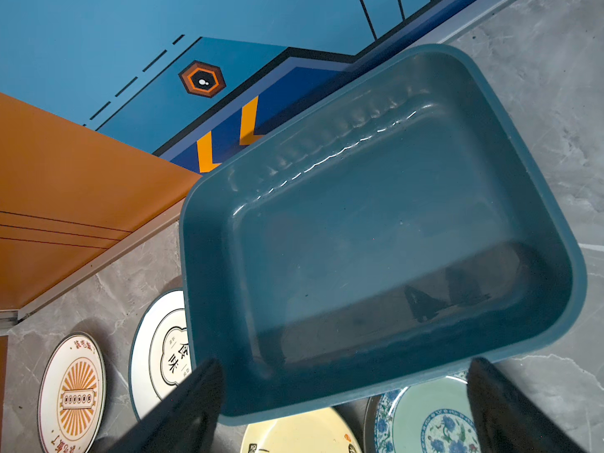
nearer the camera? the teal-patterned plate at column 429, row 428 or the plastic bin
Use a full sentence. In the comparison between the teal-patterned plate at column 429, row 428 and the plastic bin, the closer to the camera is the teal-patterned plate.
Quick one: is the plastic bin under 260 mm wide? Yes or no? no
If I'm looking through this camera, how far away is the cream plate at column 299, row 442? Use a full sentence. From the lens, the cream plate at column 299, row 442 is about 298 mm away.
